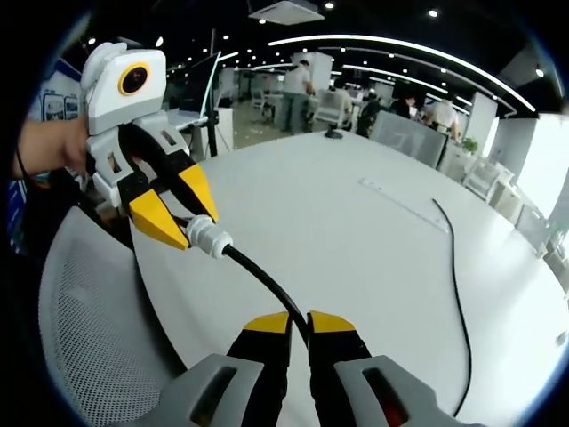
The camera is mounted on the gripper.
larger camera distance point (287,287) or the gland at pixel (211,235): Point (287,287)
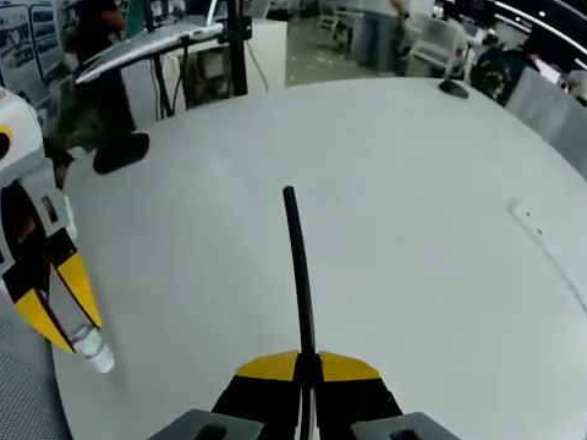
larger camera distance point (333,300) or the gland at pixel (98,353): Point (333,300)
